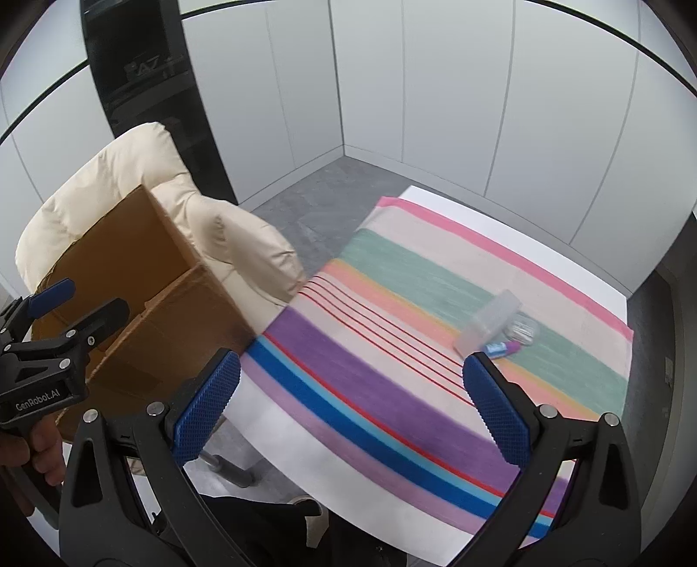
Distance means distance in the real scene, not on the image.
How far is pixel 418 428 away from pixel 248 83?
4.171 feet

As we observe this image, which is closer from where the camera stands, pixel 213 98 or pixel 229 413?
pixel 229 413

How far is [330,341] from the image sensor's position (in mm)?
343

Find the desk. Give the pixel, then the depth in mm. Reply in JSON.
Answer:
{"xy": [279, 418], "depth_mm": 282}

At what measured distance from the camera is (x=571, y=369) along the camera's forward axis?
274 millimetres

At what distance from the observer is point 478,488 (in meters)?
0.207

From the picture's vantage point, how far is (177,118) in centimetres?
74.5

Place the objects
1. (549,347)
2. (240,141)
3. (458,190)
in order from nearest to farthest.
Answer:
(549,347) → (240,141) → (458,190)

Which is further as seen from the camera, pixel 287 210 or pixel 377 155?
pixel 377 155

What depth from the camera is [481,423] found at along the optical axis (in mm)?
257

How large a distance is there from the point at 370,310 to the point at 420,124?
107.9 centimetres

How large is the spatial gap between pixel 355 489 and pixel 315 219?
3.646 feet

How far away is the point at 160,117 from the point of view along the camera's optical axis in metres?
0.684

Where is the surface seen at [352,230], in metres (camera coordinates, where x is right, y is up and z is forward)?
(0.010, 0.188, 1.142)

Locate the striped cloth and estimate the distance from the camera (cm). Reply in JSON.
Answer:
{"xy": [392, 384], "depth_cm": 30.2}

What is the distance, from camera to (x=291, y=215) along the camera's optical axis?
4.076 ft

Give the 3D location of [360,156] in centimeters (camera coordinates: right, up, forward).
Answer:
(5.9, 70.5, 149.8)

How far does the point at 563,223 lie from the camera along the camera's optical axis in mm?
867

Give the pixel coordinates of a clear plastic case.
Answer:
(487, 320)

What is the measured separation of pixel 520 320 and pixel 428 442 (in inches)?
8.35
